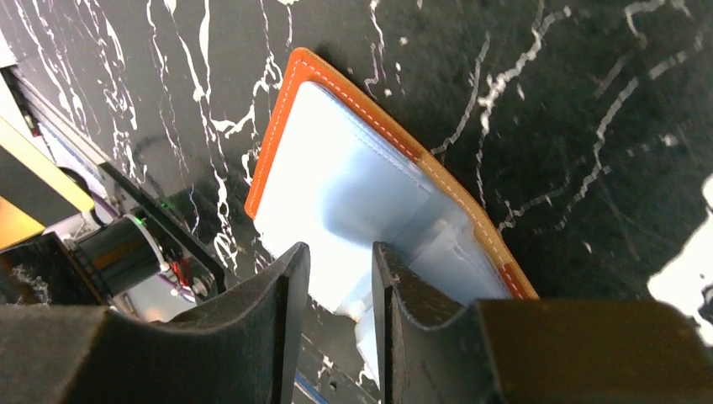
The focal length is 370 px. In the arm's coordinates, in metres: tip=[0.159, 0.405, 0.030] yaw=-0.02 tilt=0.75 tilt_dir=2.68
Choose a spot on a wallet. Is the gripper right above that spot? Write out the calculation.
Wallet: pixel (352, 188)
Going straight down, the gripper lands at: (346, 242)
Error right in the image ≈ 0.002 m
Error up in the image ≈ 0.027 m
Image right, in the arm's axes = (cos(yaw), sin(yaw)) = (cos(-0.02), sin(-0.02)) = (1.000, -0.020)
Image up, in the arm's axes = (-sin(yaw), cos(yaw)) = (0.020, 1.000)
Move = error right × image right + error up × image up = 0.002 × (1.000, -0.020) + 0.027 × (0.020, 1.000) = (0.003, 0.027) m
Goal = tip + move = (0.159, 0.405) + (0.003, 0.027) = (0.162, 0.432) m
Length of the move = √(0.003² + 0.027²) = 0.027 m
Lined up (within 0.02 m)? 0.027 ≥ 0.02, so no
